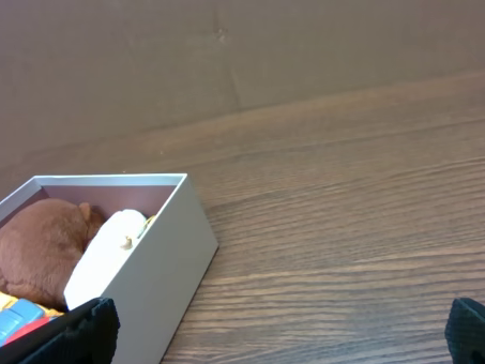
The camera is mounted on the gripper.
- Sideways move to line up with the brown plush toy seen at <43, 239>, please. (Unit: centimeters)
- 20.6 cm to the left.
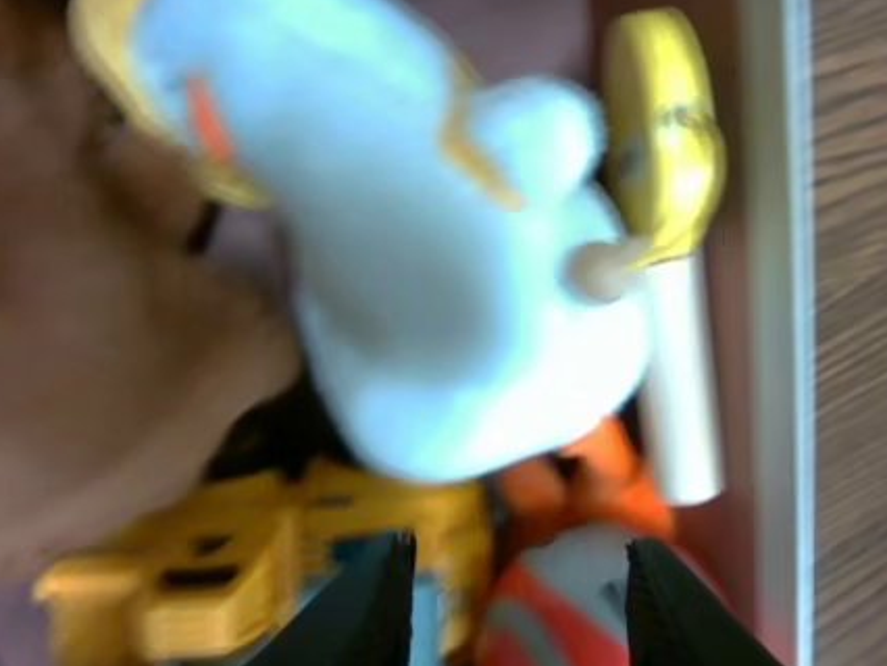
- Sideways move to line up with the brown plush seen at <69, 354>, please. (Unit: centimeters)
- 7.0 cm to the left.
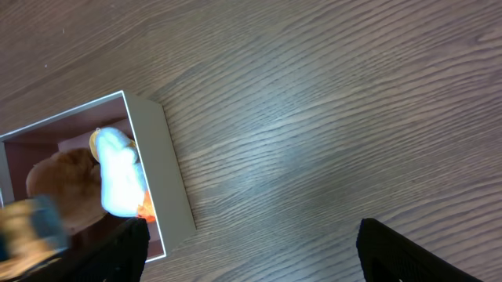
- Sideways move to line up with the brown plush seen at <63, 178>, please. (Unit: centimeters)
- 23.0 cm to the left.
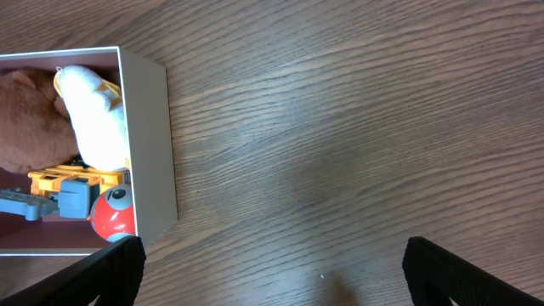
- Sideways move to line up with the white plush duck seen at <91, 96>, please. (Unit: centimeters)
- 17.9 cm to the left.
